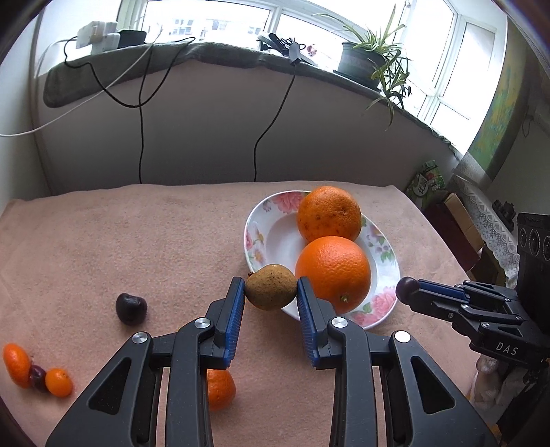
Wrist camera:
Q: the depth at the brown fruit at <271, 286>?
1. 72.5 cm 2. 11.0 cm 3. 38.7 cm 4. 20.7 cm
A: 2. 11.0 cm
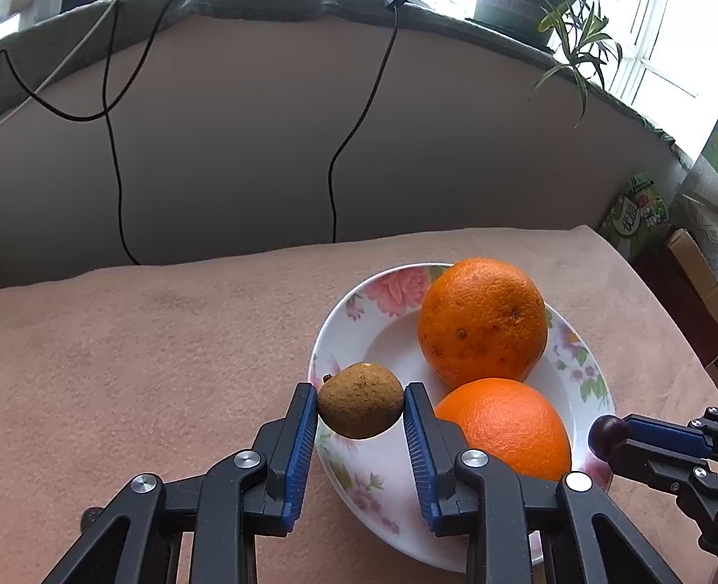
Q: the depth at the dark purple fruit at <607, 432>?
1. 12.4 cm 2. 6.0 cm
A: 1. 12.4 cm
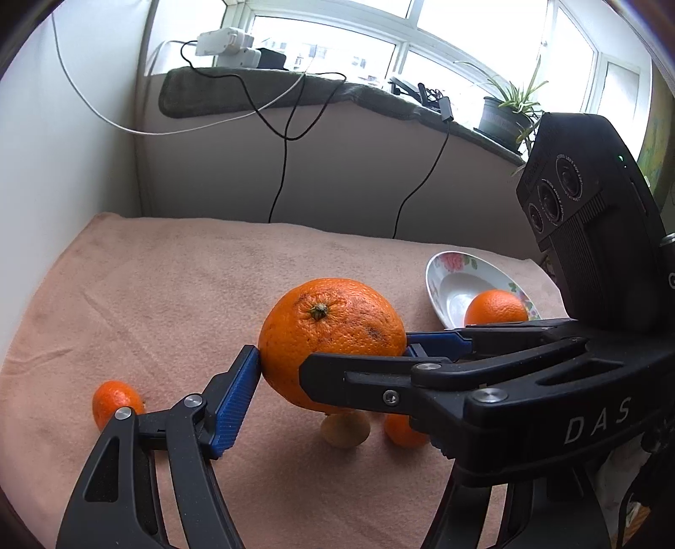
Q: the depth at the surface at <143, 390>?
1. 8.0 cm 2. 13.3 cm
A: 2. 13.3 cm
